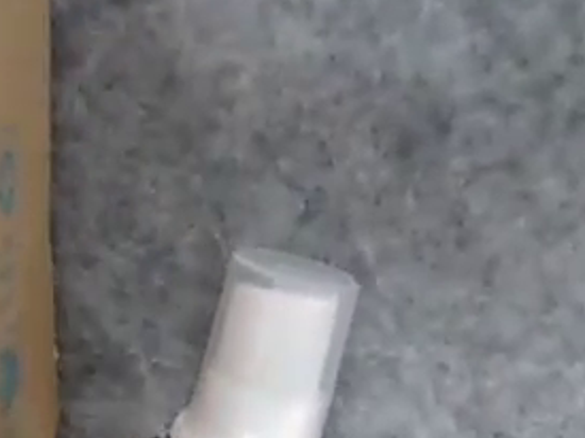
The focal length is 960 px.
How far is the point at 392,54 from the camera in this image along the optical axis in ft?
0.436

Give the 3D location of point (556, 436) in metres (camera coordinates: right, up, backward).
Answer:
(0.039, -0.032, -0.140)

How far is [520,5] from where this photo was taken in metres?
0.132

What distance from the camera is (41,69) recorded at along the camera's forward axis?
12.5 centimetres

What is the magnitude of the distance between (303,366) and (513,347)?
1.25 inches

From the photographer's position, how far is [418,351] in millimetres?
139

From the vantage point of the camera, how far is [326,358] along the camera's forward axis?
13.1 cm

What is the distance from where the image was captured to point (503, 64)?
0.436 feet

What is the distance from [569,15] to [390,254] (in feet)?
0.128

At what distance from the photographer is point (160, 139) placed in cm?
13.5

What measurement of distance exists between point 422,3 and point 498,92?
0.052 ft

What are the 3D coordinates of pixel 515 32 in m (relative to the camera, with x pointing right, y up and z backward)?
(0.030, 0.024, -0.132)

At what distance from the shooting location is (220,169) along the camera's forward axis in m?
0.135

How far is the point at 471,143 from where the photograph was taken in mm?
134

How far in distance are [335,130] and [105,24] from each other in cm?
3.4

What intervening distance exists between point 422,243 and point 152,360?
4.3cm

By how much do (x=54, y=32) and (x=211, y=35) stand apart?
2.1cm

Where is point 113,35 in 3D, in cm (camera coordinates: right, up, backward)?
(-2.4, 2.5, -13.3)
